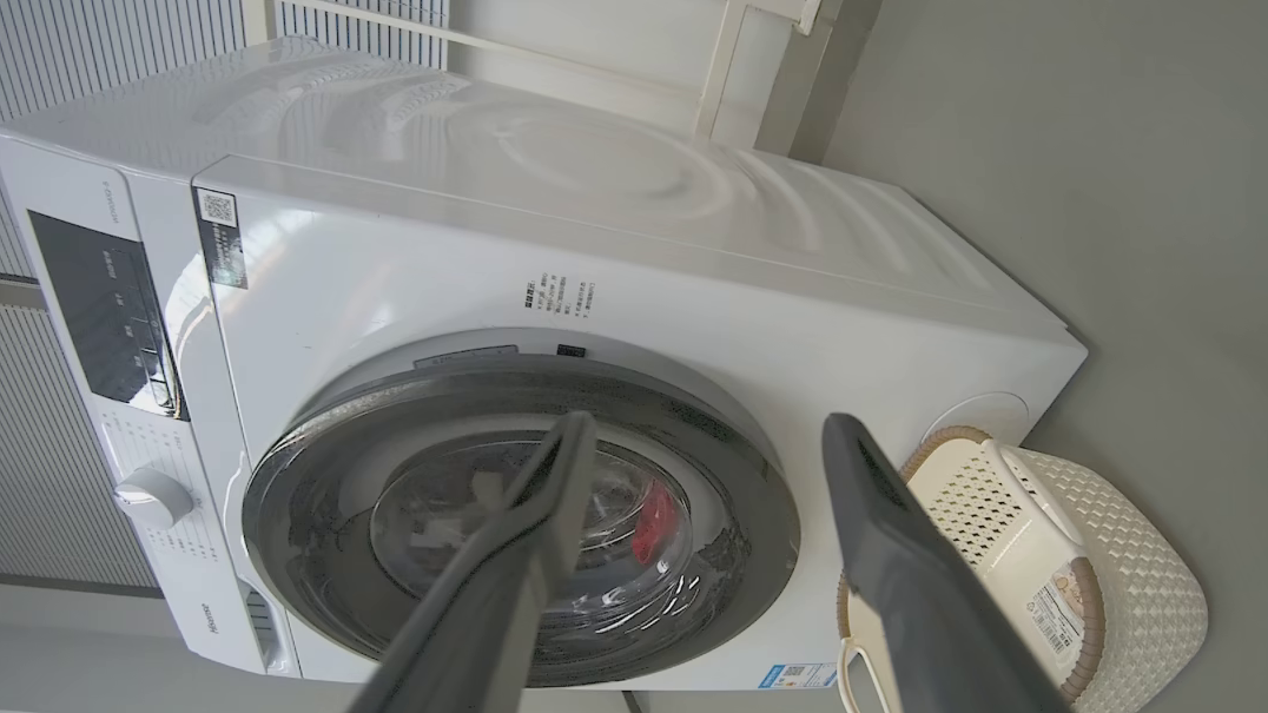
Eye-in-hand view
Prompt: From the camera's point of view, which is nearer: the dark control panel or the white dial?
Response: The dark control panel.

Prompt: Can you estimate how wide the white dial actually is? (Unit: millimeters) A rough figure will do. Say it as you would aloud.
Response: Fifty-five millimetres.

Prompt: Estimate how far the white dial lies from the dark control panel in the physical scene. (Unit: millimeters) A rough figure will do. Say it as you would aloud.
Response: One hundred seventy-one millimetres.

